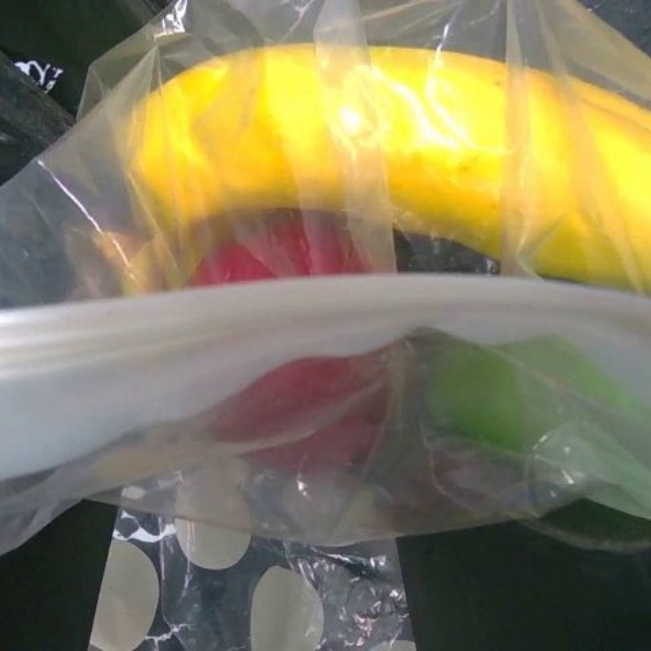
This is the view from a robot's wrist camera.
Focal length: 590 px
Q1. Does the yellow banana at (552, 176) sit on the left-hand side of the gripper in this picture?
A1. no

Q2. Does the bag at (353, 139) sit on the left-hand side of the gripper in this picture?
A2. no

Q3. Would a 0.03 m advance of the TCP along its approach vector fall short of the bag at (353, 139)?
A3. no

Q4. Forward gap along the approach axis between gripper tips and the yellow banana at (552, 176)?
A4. about 0.2 in

